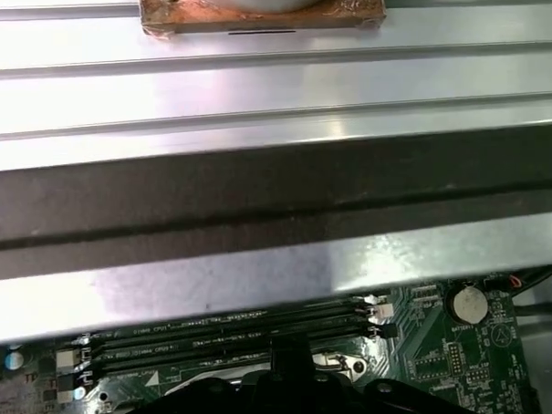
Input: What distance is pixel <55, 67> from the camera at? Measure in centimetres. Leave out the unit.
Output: 21.3
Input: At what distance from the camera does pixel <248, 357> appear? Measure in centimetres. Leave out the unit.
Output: 18.0
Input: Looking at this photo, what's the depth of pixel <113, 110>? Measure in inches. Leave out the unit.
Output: 8.4
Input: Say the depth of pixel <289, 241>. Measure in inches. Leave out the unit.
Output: 1.7
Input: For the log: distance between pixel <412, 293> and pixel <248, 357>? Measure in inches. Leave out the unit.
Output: 3.7
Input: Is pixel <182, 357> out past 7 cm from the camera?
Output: Yes
